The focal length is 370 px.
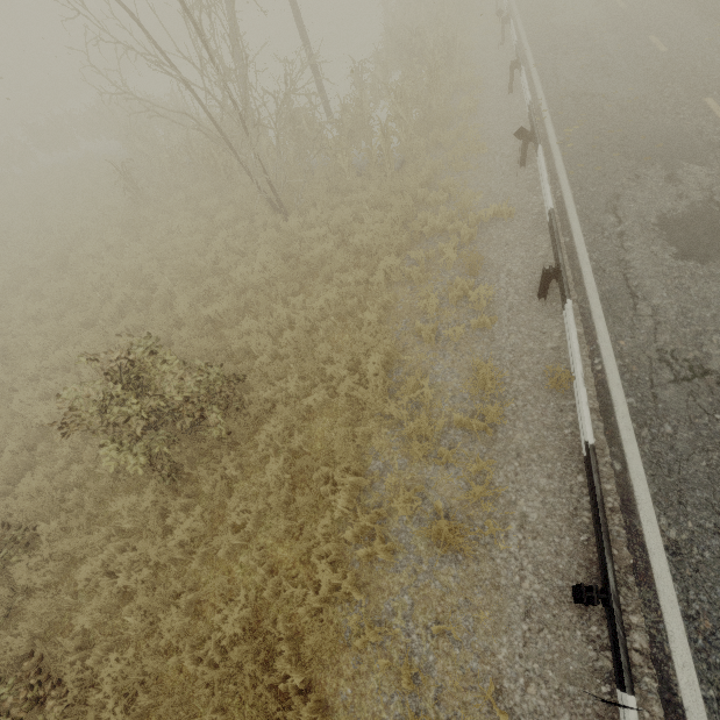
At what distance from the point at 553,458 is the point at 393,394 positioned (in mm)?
2719

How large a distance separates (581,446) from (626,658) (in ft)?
8.24

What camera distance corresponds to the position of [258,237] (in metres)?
10.8

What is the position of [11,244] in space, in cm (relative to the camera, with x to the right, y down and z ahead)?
(-1411, -467, 1507)

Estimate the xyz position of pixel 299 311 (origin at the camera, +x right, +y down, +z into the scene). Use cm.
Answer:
(-138, -113, 852)

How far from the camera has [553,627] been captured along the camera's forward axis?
4.39 meters

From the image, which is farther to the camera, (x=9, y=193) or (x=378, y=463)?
(x=9, y=193)

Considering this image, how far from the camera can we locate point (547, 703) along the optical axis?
4.04 m

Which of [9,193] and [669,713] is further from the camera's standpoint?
[9,193]

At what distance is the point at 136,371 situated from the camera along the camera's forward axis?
628cm

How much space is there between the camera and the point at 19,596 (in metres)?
5.96

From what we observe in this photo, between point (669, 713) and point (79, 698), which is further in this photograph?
point (79, 698)

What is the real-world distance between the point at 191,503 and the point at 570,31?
66.5ft

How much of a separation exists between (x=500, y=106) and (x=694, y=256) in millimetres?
8896

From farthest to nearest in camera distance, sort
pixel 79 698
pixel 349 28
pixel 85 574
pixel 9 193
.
pixel 349 28, pixel 9 193, pixel 85 574, pixel 79 698

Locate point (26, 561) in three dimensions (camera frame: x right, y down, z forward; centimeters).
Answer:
(-549, 330, 619)

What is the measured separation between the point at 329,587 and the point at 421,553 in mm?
1370

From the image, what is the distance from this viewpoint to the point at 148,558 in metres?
5.93

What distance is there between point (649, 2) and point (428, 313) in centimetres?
1707

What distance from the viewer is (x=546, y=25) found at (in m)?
15.3

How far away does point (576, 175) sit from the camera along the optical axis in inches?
354

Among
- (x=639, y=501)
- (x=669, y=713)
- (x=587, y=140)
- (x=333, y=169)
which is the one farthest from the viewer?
(x=333, y=169)

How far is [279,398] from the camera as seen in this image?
286 inches
